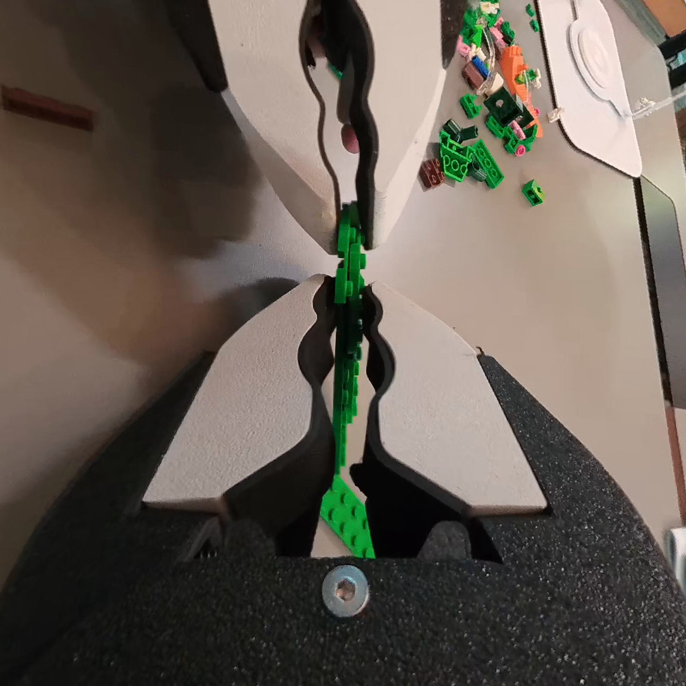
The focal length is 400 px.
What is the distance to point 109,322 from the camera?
13.6 cm

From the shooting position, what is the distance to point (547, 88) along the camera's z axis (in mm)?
335

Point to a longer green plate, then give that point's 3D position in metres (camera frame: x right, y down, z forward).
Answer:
(343, 397), at (0.000, 0.018, 0.140)

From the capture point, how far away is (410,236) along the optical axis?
21.9 cm

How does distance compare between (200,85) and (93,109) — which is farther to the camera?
(200,85)

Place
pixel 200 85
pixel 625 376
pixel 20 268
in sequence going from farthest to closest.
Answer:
pixel 625 376
pixel 200 85
pixel 20 268

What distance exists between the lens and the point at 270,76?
0.336 ft

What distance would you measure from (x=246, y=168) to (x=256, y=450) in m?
0.139

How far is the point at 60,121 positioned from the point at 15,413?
0.098 metres

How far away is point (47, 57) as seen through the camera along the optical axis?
134 mm

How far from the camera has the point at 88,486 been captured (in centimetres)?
6.7

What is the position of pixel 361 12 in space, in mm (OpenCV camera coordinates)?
(5, -89, 101)

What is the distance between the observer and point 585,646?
4.7 centimetres

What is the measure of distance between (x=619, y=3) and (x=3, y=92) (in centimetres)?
68.2

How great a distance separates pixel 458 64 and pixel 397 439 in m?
0.298

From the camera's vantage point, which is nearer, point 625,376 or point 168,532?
point 168,532

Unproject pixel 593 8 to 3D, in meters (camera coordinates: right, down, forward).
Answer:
(0.278, -0.373, 0.410)

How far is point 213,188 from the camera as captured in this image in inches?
6.32
